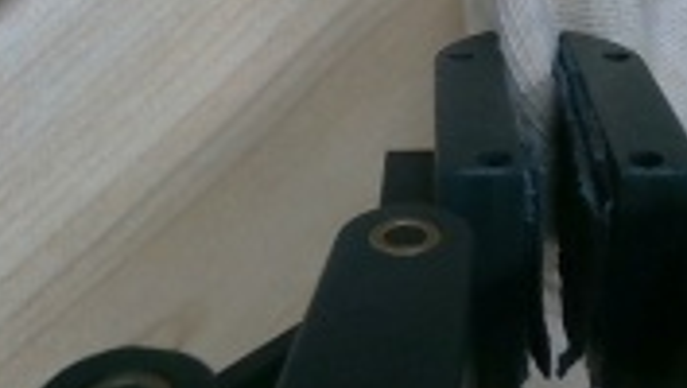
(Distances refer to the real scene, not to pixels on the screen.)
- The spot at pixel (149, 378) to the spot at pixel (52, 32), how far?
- I get 0.076 m.
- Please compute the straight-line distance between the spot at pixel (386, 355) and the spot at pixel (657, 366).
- They're about 0.036 m apart.
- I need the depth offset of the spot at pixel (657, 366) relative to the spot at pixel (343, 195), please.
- Close to -0.047 m.
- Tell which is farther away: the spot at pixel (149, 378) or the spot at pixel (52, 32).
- The spot at pixel (52, 32) is more distant.
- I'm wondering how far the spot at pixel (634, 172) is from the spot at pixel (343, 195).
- roughly 0.061 m
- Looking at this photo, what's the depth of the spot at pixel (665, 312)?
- Roughly 0.081 m from the viewpoint.
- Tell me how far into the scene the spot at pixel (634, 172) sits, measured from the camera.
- The spot at pixel (634, 172) sits about 0.076 m away.
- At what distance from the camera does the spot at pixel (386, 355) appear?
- Roughly 0.063 m from the viewpoint.
